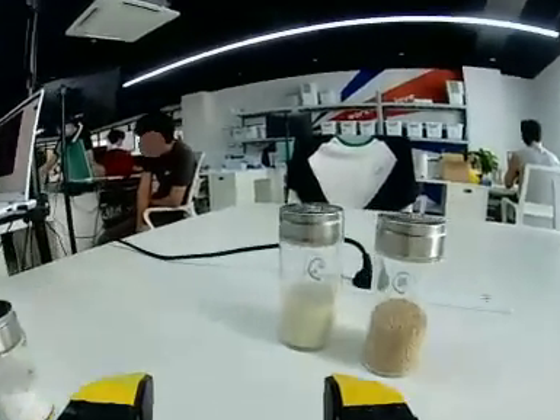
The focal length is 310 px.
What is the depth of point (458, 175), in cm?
215.9
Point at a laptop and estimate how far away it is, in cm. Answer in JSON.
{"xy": [13, 146], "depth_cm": 57.8}
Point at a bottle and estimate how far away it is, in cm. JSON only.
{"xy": [314, 225], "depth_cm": 23.2}
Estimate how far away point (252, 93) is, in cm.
558.2
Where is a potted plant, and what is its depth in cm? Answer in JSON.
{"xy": [482, 160], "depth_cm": 217.1}
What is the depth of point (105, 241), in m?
1.882
